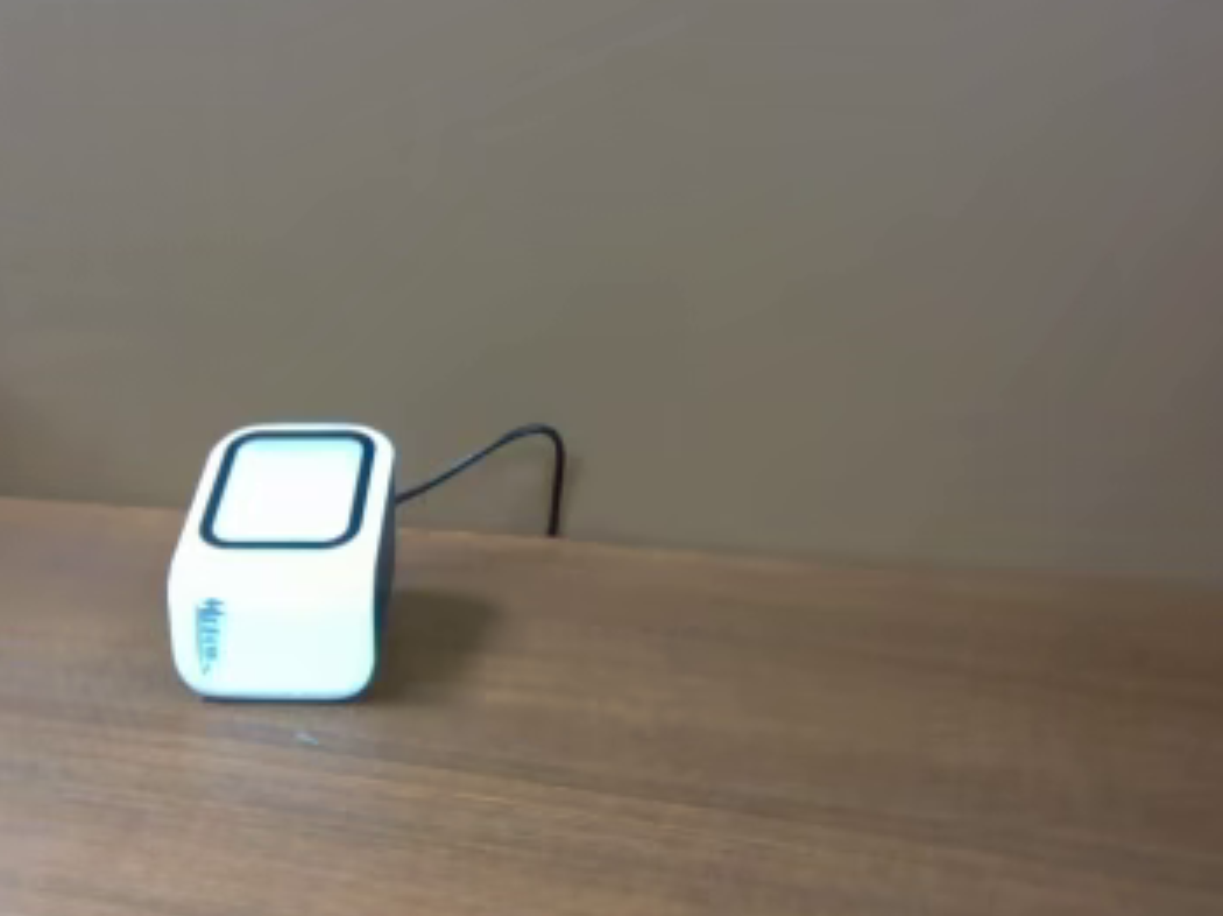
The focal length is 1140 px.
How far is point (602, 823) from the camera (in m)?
0.414
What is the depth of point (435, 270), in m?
0.605
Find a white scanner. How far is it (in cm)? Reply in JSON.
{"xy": [281, 578], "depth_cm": 47.6}
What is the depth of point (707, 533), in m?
0.632
